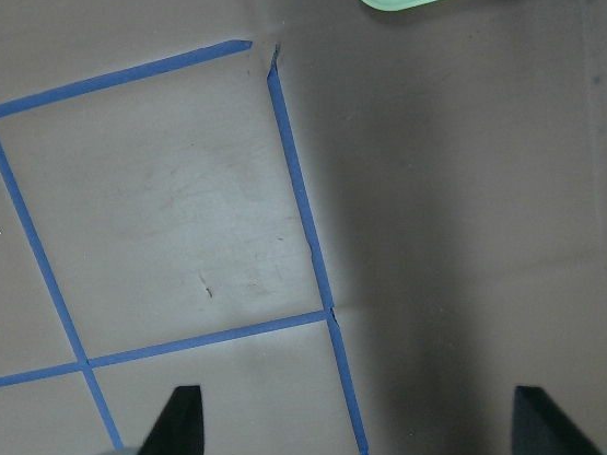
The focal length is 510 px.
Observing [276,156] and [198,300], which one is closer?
[276,156]

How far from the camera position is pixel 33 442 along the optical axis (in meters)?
0.52

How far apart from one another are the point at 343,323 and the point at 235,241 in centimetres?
12.3

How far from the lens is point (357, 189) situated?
430 millimetres

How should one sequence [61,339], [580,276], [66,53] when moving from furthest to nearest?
[61,339]
[580,276]
[66,53]

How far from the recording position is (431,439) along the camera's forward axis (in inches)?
19.52

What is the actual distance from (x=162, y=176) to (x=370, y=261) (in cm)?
19.2

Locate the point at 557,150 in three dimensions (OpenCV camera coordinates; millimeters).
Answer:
(206, -63, 413)

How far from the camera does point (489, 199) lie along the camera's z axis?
1.400 feet

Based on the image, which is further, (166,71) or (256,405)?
(256,405)

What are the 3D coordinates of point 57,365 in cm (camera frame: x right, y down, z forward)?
(-23.6, 13.3, 49.1)

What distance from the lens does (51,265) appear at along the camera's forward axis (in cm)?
46.1

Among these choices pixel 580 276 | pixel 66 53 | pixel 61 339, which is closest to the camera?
pixel 66 53

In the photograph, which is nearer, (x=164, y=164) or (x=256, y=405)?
(x=164, y=164)

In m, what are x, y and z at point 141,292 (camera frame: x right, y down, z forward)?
(-0.147, 0.059, 0.465)

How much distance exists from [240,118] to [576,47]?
0.27m

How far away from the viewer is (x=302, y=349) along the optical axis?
0.47 m

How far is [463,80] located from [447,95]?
1.6 centimetres

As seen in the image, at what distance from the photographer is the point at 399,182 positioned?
1.399 ft

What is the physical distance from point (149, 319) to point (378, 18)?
1.072ft

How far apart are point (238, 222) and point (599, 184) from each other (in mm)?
303

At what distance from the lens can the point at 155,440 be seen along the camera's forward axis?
106 millimetres

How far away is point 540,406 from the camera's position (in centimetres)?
11.6
